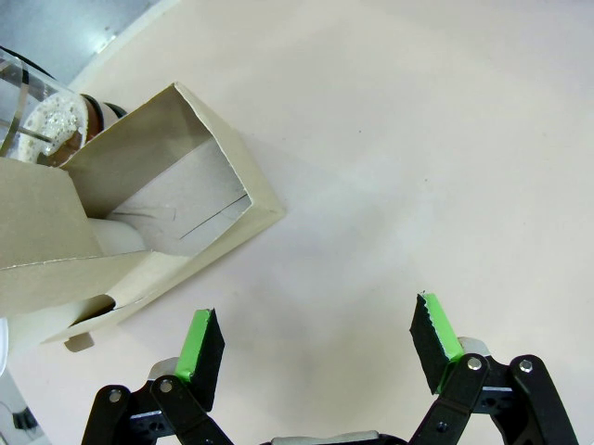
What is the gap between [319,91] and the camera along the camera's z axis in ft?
0.793

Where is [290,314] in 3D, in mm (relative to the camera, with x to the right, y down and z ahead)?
(-4, 62, 236)

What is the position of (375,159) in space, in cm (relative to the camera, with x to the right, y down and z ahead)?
(5.6, -4.8, 23.3)

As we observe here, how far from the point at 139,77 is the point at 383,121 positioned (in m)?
0.221

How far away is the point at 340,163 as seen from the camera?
23.7cm

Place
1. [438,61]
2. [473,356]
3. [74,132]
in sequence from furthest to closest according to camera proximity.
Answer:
[438,61]
[74,132]
[473,356]

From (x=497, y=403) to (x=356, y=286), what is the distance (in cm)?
14.9

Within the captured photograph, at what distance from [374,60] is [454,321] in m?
0.206

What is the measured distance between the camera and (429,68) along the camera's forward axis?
23.0cm

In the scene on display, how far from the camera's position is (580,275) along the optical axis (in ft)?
0.666

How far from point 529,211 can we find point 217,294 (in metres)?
0.246

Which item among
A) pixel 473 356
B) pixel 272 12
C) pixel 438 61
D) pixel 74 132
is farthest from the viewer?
pixel 272 12

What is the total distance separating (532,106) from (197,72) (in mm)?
283

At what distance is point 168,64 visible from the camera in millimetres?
264

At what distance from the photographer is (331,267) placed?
0.765 feet

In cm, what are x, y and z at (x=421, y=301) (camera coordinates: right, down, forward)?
(5.0, 3.0, 12.8)

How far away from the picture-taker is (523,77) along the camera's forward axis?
21.8cm

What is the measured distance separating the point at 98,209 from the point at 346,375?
0.770 feet

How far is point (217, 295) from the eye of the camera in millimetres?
244

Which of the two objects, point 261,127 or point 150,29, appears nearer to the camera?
point 261,127

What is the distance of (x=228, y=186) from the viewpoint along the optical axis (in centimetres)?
24.7

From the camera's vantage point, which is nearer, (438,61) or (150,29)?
(438,61)

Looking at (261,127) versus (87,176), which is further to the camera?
(261,127)
